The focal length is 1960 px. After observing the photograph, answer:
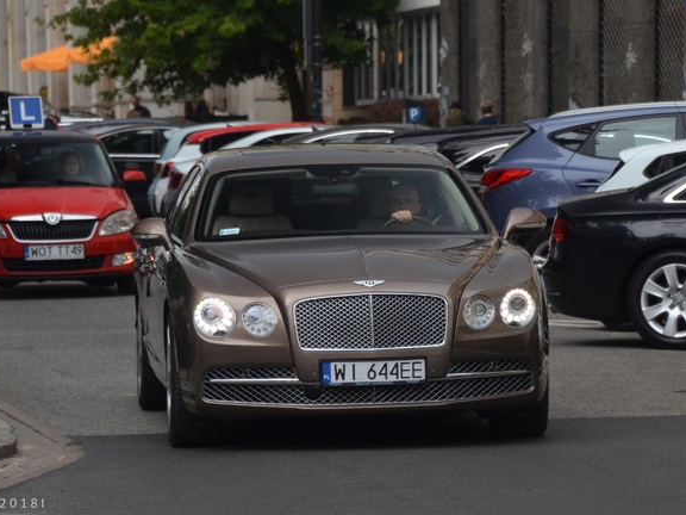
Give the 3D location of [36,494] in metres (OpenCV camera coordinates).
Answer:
(-1.28, 0.98, 8.16)

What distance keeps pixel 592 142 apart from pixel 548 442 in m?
8.66

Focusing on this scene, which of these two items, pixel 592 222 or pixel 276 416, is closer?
pixel 276 416

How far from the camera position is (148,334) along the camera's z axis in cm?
1088

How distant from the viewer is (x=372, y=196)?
10.2 meters

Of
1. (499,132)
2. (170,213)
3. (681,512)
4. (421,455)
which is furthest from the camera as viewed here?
(499,132)

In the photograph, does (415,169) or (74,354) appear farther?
(74,354)

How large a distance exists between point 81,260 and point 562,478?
11.8 m

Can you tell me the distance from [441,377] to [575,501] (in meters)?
1.50

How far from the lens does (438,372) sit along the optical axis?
9.02 meters

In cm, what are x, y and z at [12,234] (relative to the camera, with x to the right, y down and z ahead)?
(-325, -23, 1927)

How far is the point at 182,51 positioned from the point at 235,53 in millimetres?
1177

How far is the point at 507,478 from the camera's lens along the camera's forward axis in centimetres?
827

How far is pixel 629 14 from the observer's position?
33.7m

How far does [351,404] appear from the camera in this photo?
9070mm

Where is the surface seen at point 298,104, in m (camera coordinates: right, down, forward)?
(-1.02, -3.51, 44.94)

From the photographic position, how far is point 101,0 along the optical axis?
4660 centimetres

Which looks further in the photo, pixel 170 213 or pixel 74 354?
pixel 74 354

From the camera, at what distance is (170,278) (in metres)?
9.72

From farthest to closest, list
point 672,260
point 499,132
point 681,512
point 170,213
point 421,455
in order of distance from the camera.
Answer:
point 499,132 > point 672,260 > point 170,213 > point 421,455 > point 681,512

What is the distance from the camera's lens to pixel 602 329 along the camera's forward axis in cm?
1590

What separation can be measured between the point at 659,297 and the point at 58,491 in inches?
259

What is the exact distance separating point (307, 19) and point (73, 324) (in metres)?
17.6
